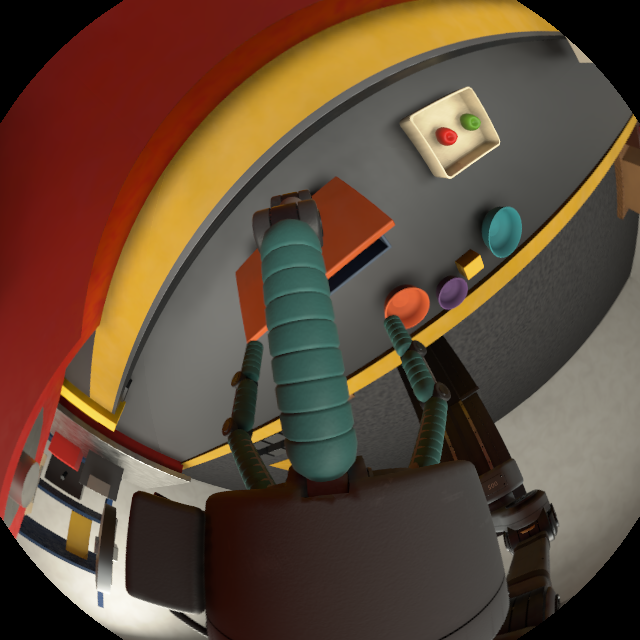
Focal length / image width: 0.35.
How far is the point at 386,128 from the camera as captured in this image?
0.843 feet

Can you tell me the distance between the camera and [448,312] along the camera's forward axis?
0.466 m

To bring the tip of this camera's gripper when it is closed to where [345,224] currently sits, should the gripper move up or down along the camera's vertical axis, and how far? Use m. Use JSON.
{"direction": "up", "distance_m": 0.080}

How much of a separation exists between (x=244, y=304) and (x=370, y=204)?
0.616ft

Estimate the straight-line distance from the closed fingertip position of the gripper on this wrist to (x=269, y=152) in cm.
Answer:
18.0

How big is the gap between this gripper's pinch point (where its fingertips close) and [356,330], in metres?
0.327

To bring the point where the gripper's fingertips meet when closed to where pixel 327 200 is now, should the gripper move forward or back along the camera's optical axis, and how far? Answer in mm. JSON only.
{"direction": "forward", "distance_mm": 67}

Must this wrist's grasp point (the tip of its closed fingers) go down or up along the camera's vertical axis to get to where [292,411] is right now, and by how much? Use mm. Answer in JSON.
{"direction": "down", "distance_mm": 34}

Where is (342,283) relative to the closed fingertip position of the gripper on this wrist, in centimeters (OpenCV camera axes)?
(3.9, -4.2, 17.7)

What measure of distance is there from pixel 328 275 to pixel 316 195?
0.422 feet

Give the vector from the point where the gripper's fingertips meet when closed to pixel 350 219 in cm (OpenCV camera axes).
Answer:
(3.4, -8.5, 3.5)

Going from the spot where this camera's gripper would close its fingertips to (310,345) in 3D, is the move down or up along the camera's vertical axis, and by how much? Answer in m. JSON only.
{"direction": "down", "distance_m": 0.021}

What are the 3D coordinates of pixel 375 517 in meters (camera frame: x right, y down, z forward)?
(0.010, 0.036, 0.029)

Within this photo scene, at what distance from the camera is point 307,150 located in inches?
10.88

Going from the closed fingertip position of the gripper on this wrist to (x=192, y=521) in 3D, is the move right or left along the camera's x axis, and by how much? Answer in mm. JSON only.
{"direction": "left", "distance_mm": 30}

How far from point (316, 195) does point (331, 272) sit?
127 millimetres

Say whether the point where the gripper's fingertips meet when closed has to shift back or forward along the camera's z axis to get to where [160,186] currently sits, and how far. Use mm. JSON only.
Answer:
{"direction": "forward", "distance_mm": 23}

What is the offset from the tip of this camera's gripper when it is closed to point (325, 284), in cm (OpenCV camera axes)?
(0.5, 0.8, -12.5)

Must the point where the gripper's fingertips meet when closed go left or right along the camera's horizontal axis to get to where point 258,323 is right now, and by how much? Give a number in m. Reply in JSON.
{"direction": "left", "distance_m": 0.065}

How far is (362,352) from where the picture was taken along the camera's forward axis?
0.531m
